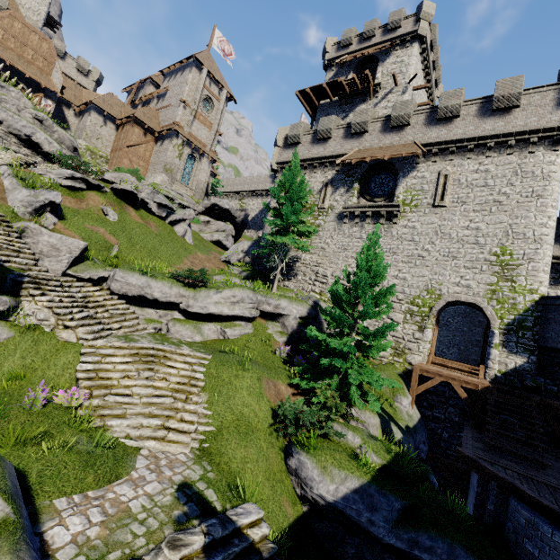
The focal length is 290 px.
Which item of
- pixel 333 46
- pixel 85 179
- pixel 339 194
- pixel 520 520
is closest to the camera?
pixel 520 520

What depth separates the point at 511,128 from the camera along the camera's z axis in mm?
16901

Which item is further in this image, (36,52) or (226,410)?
(36,52)

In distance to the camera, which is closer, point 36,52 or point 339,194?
point 339,194

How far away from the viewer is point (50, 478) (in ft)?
18.9

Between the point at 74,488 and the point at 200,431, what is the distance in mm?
3443

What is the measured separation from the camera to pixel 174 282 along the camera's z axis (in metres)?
14.2

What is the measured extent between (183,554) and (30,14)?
210ft

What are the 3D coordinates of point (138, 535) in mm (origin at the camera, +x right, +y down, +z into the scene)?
(-2512, 4538, 5136)

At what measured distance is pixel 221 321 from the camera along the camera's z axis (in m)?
14.6

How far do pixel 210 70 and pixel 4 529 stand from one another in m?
42.2

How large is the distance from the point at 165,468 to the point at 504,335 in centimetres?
1706

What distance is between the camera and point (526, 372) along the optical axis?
1465 centimetres

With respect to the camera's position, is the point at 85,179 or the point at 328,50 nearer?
the point at 85,179

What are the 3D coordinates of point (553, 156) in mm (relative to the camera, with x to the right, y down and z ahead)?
(15122, -6819, 15886)

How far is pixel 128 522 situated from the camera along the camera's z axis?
534 cm

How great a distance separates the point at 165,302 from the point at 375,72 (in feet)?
108

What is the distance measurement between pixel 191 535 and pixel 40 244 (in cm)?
1290

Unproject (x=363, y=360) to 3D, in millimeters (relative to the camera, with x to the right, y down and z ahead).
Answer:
(3651, 3504, 12607)

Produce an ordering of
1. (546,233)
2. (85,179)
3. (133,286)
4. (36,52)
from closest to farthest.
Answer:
1. (133,286)
2. (546,233)
3. (85,179)
4. (36,52)

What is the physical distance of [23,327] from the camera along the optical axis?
9350mm

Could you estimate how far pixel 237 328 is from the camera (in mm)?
14263

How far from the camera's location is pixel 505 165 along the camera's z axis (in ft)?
55.7
